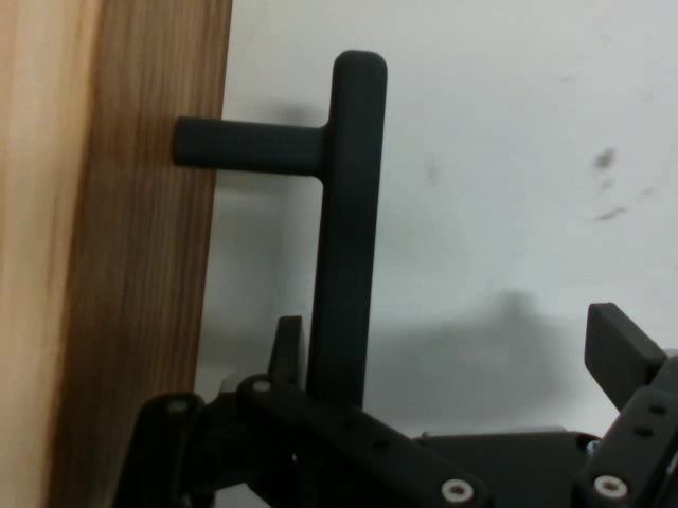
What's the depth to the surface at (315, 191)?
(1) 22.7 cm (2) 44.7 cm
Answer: 1
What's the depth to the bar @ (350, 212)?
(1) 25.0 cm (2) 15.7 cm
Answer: 2
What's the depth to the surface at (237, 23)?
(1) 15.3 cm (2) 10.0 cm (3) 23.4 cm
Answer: 3
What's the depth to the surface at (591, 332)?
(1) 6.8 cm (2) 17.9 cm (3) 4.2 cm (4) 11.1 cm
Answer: 2
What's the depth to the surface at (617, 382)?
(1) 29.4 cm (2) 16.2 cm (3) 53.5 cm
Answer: 2
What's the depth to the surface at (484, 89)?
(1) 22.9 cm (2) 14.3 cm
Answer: 1
